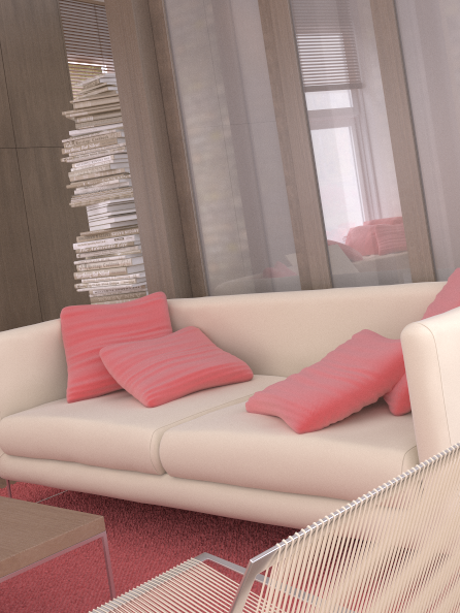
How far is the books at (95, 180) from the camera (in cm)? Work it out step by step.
Endpoints: (70, 182), (130, 179)
Real size ≈ 38.3 cm
Size in pixels = sqrt((130 - 70)^2 + (182 - 179)^2) = 60 px
Focal length ≈ 910 px
Distance = focal length * real size / size in pixels = 910 * 38.3 / 60 = 580.9 cm
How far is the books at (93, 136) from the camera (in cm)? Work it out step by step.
Endpoints: (62, 140), (124, 132)
Real size ≈ 39.5 cm
Size in pixels = sqrt((124 - 62)^2 + (140 - 132)^2) = 63 px
Distance = focal length * real size / size in pixels = 910 * 39.5 / 63 = 570.6 cm
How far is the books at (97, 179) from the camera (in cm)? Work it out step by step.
Endpoints: (70, 183), (130, 175)
Real size ≈ 38.5 cm
Size in pixels = sqrt((130 - 70)^2 + (183 - 175)^2) = 61 px
Distance = focal length * real size / size in pixels = 910 * 38.5 / 61 = 574.3 cm
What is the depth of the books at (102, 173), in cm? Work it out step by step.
Endpoints: (68, 174), (129, 171)
Real size ≈ 38.3 cm
Size in pixels = sqrt((129 - 68)^2 + (174 - 171)^2) = 61 px
Distance = focal length * real size / size in pixels = 910 * 38.3 / 61 = 571.4 cm
